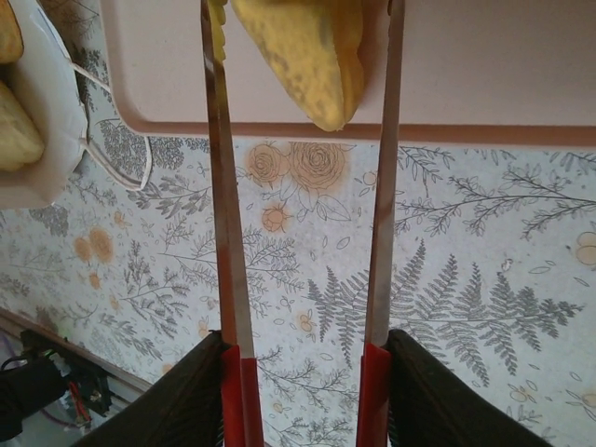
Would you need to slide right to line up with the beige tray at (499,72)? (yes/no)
Yes.
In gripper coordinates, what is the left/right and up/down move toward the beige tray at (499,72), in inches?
Right by 3.6 in and up by 2.4 in.
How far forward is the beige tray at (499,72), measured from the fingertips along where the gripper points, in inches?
4.4 in.
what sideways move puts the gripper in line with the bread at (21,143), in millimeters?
Left by 286 mm.
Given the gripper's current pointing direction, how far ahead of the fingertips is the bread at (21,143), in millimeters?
292 mm.
